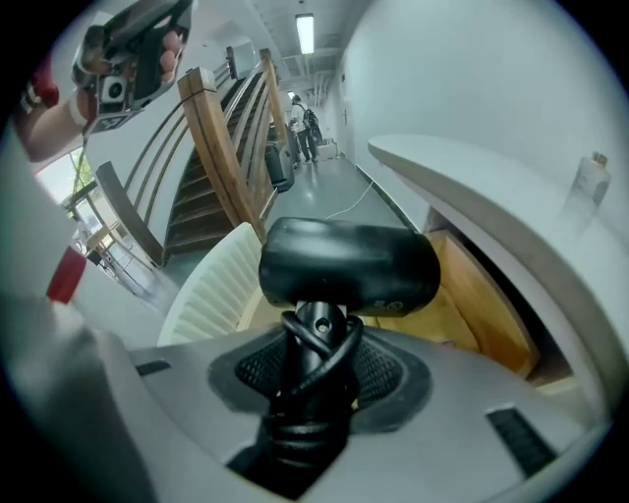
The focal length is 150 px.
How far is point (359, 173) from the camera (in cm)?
214.5
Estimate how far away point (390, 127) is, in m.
1.005
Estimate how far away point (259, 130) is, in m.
1.365
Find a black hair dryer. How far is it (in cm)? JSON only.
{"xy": [350, 264], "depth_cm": 8.7}
